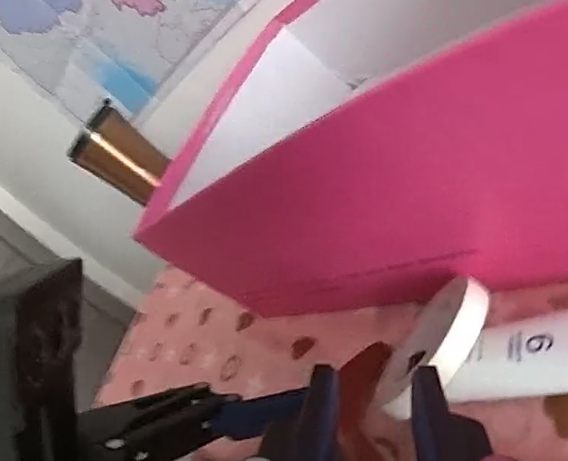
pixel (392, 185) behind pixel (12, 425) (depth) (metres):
0.033
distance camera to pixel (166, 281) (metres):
0.546
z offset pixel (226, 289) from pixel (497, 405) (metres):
0.148
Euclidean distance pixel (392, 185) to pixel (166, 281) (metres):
0.445
